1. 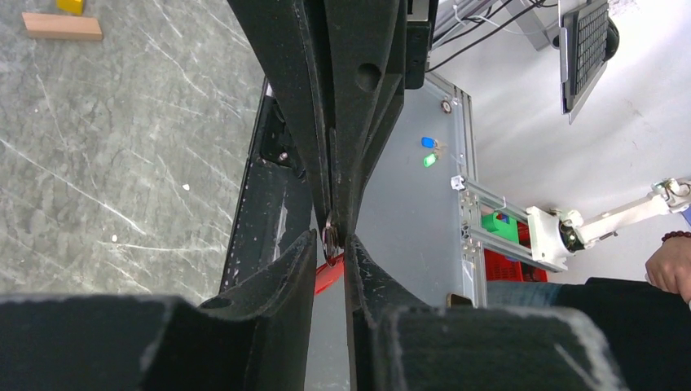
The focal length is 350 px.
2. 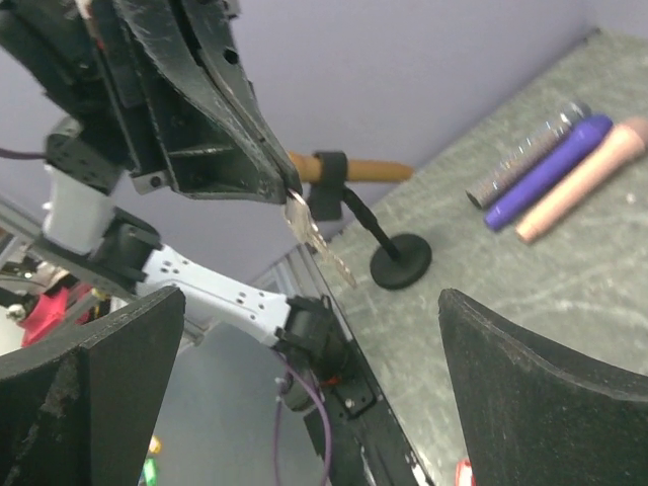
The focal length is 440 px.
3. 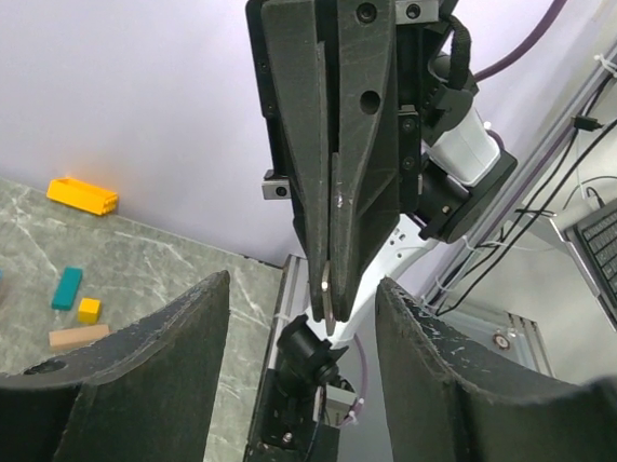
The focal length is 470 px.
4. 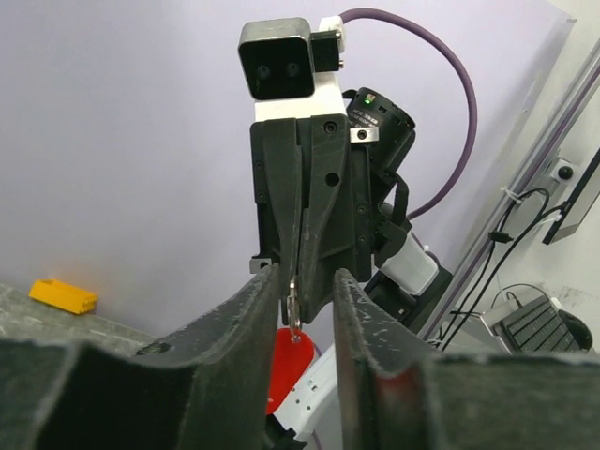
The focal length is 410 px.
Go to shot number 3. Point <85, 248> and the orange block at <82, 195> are 11 cm apart.
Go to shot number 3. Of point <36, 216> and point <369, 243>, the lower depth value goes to point <369, 243>.
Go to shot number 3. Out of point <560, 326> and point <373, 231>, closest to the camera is point <373, 231>.
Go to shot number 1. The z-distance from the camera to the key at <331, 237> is 15 cm.
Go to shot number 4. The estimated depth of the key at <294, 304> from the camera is 17 cm.
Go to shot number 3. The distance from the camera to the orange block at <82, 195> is 84 cm.
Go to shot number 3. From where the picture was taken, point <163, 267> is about 82 cm away.
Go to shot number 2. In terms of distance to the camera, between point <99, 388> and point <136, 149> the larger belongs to point <136, 149>.
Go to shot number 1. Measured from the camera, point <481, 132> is 140 cm away.
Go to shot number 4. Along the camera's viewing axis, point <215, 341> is 8 cm out.
